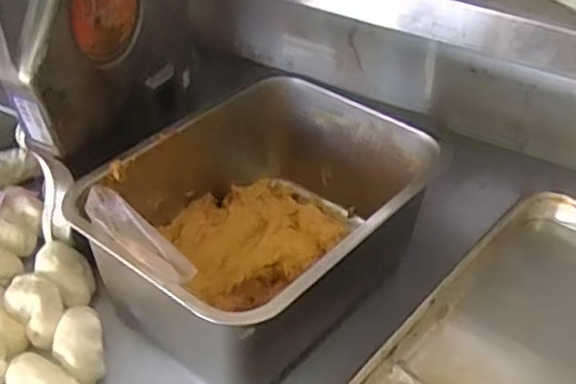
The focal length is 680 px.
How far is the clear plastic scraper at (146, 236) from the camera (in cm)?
57.6
